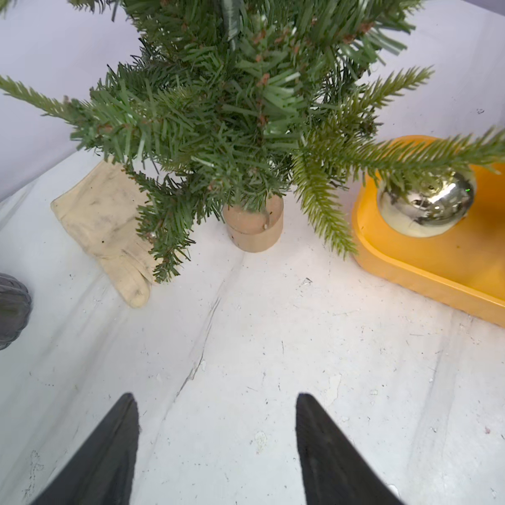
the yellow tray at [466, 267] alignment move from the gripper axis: Right: 28 cm, down: 8 cm
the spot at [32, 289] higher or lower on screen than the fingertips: Higher
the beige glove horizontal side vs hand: Left
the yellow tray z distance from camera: 32 cm
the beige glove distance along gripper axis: 37 cm
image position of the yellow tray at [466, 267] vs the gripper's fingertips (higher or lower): Higher
